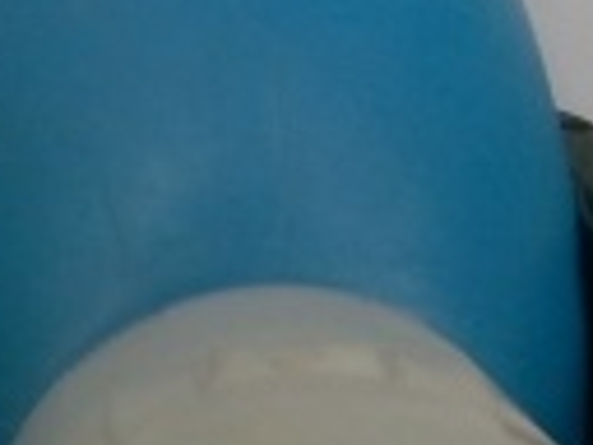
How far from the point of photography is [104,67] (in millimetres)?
77

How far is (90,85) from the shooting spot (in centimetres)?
7.6

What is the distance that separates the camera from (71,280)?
0.073m

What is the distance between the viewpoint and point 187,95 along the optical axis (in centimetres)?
7.6

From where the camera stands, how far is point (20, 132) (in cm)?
7.7

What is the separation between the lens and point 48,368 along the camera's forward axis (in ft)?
0.238
